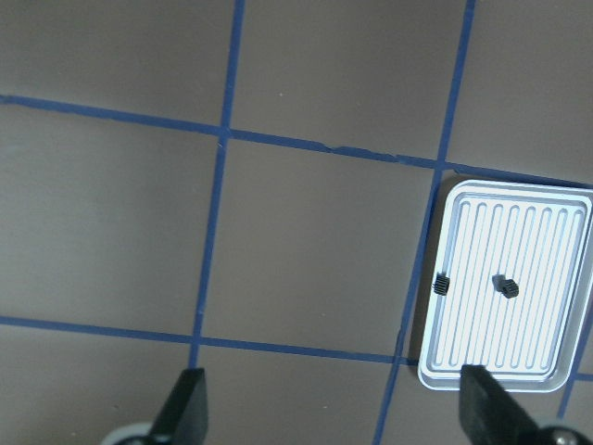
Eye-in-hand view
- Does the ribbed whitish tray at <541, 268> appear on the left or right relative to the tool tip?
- right
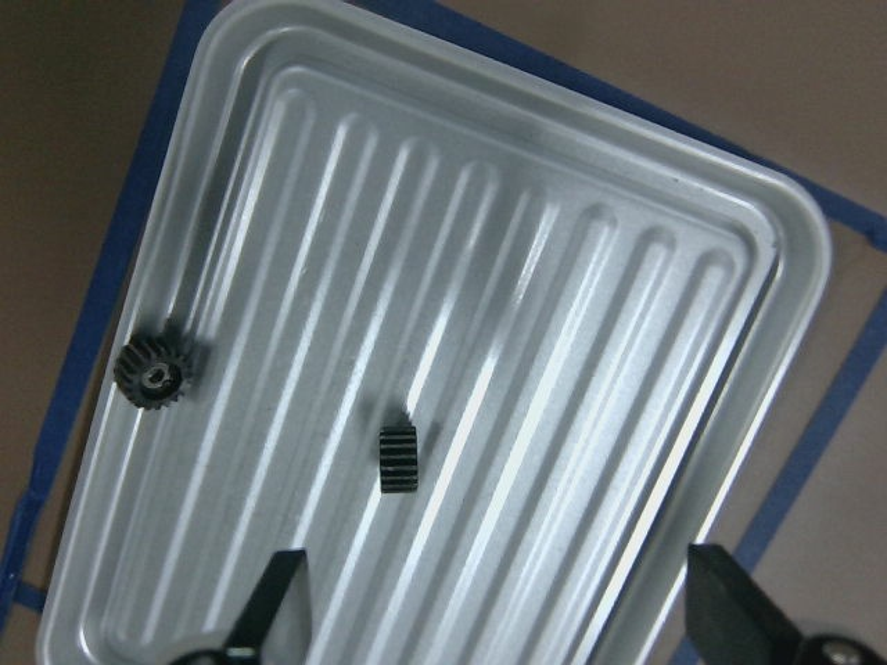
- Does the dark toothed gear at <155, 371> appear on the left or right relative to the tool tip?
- left
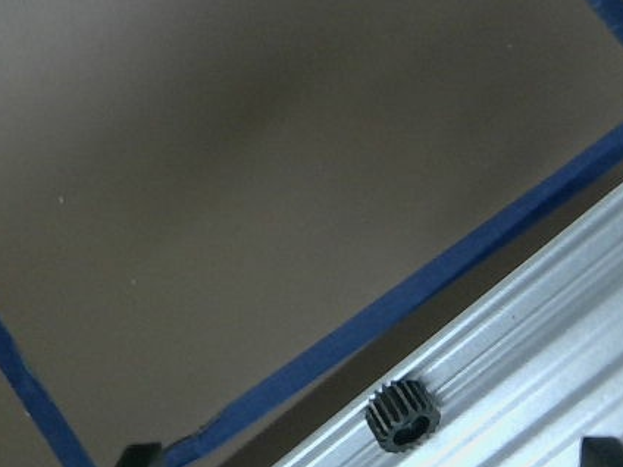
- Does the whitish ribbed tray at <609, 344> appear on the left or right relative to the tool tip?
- right
